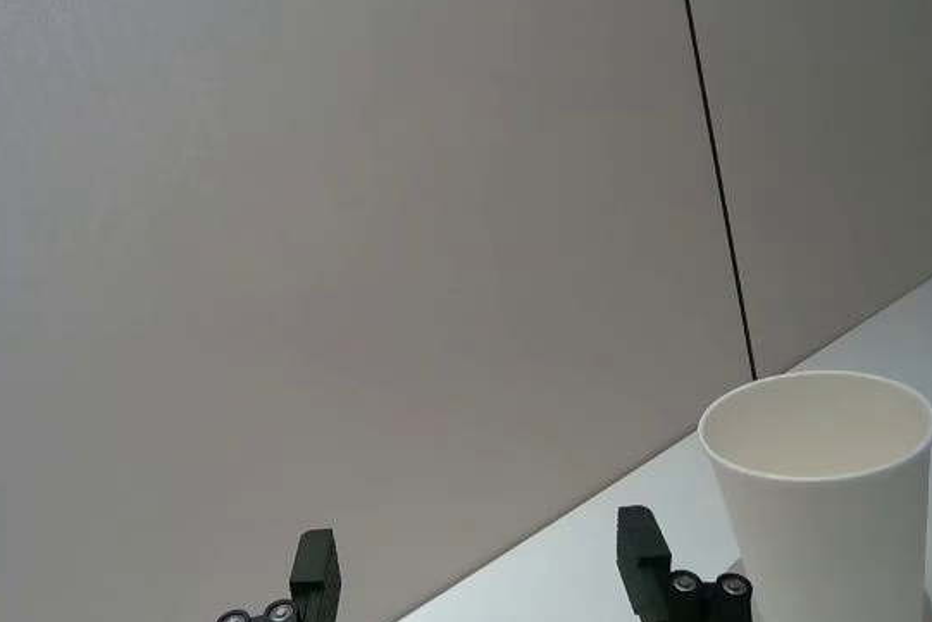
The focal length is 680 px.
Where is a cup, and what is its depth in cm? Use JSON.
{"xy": [820, 454], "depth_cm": 30.9}
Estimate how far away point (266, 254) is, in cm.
34.2
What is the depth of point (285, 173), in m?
0.34
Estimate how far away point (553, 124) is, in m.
0.41
